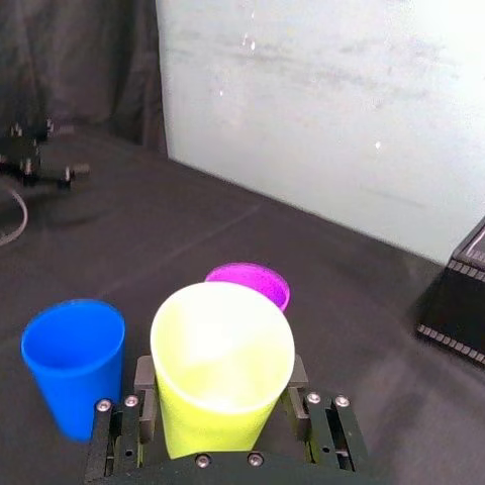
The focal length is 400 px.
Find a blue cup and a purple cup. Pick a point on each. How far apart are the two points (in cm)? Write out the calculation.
Blue cup: at (74, 343), depth ~ 28.9 cm
Purple cup: at (256, 277), depth ~ 32.7 cm
Difference across the image ~ 14.5 cm
Depth difference = 32.7 - 28.9 = 3.8 cm
Distance = sqrt(difference across the image**2 + depth difference**2) = sqrt(14.5**2 + 3.8**2) = 15.0 cm
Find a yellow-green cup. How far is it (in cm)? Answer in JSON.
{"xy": [220, 338], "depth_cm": 18.8}
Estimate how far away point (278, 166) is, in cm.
91.8
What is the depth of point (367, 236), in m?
0.532
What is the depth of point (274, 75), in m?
0.842
